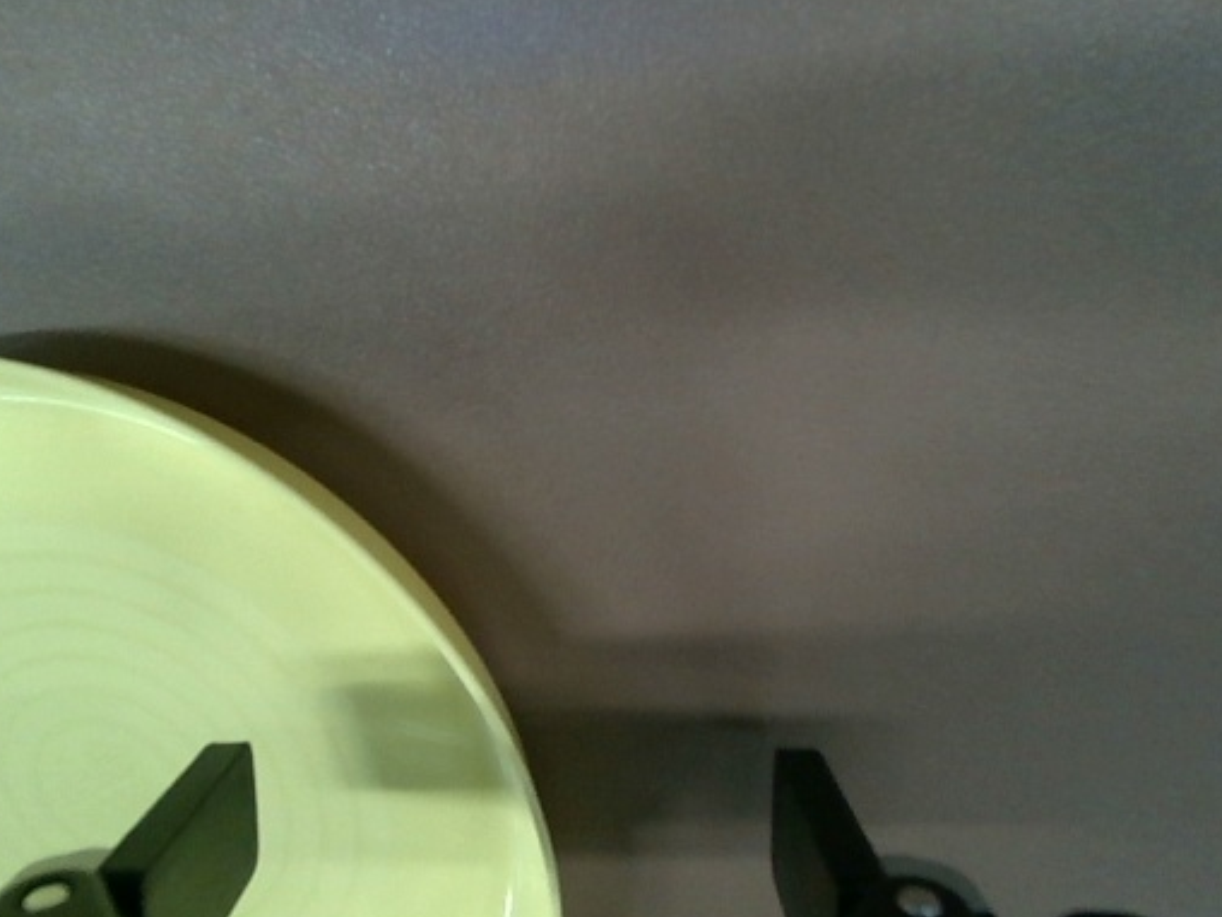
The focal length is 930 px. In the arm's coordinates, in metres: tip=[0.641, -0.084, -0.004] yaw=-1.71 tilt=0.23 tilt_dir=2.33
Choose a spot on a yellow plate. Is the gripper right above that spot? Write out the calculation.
Yellow plate: at (78, 653)
Going straight down, the gripper lands at: (524, 776)
Error right in the image ≈ -0.080 m
Error up in the image ≈ 0.020 m
Image right, in the arm's axes = (cos(yaw), sin(yaw)) = (cos(-1.71), sin(-1.71)) = (-0.139, -0.990)
Image up, in the arm's axes = (-sin(yaw), cos(yaw)) = (0.990, -0.139)
Move = error right × image right + error up × image up = -0.080 × (-0.139, -0.990) + 0.020 × (0.990, -0.139) = (0.031, 0.076) m
Goal = tip + move = (0.641, -0.084) + (0.031, 0.076) = (0.672, -0.008) m
Length of the move = √(0.031² + 0.076²) = 0.082 m
Lined up (within 0.02 m)? 0.082 ≥ 0.02, so no
